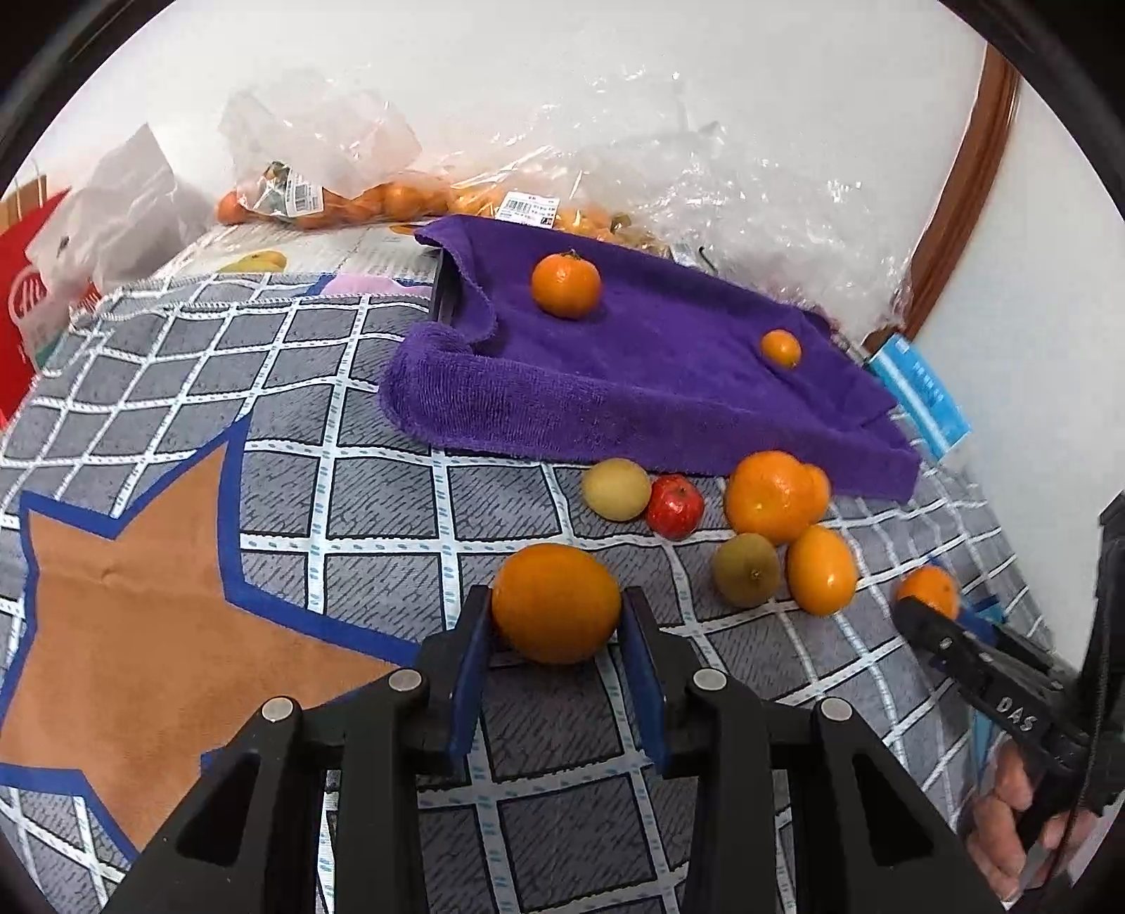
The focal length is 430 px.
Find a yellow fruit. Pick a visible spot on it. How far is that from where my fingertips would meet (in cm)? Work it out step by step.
Where the fingertips would meet: pixel (553, 601), depth ≈ 13.1 cm
Yellow fruit: pixel (617, 490), depth ≈ 15.3 cm
Ahead = object depth - fingertip depth = 15.3 - 13.1 = 2.2 cm
Right of the fingertips ≈ 2.3 cm
Down from the fingertips ≈ -3.4 cm
Distance = sqrt(ahead^2 + right^2 + down^2) = sqrt(2.2^2 + 2.3^2 + (-3.4)^2) = 4.7 cm
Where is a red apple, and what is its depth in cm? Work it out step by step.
Pixel: (674, 507)
Edge pixels: (668, 539), (682, 476)
Size in the image = sqrt((682 - 668)^2 + (539 - 476)^2) = 65 px
Physical size ≈ 2.4 cm
Depth = focal length * physical size / size in the image = 430 * 2.4 / 65 = 15.9 cm
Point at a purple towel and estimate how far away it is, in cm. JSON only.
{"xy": [633, 372], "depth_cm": 23.0}
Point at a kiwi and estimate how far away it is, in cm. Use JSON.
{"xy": [747, 570], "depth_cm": 14.1}
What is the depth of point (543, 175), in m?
0.34
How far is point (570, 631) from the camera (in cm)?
10.2
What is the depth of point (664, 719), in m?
0.07
